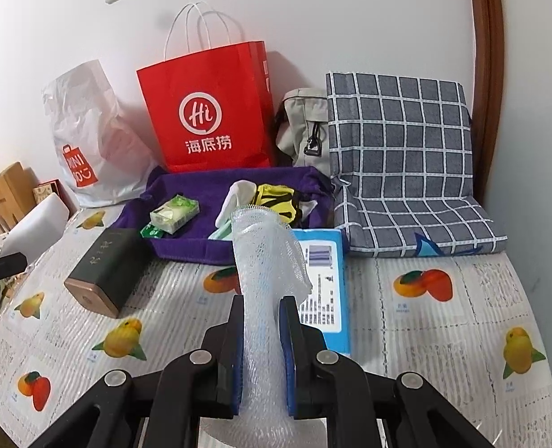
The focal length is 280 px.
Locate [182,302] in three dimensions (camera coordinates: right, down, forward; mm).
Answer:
(-121, 102, 336)

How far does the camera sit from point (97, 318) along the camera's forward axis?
1.047ft

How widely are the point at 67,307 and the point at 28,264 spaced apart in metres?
0.20

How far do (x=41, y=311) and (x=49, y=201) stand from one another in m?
0.29

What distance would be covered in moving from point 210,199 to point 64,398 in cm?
42.3

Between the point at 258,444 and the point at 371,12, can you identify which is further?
the point at 371,12

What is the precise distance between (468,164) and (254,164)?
0.41 metres

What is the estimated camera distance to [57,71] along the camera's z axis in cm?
51.3

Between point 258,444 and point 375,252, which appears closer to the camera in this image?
point 258,444

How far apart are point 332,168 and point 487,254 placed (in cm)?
28.6

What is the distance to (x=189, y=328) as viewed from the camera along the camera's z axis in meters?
0.30

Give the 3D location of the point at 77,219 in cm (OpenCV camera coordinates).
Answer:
(-47.5, -1.4, 54.1)

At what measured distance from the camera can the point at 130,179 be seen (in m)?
0.53

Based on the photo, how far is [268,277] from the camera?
0.11 meters

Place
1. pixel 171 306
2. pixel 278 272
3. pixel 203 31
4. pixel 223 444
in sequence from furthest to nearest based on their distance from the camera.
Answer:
pixel 203 31 > pixel 171 306 > pixel 223 444 > pixel 278 272

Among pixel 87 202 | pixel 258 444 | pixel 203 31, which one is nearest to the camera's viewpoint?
pixel 258 444

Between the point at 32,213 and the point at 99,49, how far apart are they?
56.9 cm

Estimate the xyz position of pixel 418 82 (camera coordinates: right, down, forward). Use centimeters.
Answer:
(24.5, -24.3, 38.2)

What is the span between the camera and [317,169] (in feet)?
1.63

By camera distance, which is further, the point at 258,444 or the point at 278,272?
the point at 278,272

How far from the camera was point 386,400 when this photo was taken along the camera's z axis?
0.196 ft

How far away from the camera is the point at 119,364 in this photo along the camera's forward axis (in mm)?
262

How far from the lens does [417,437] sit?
42 mm
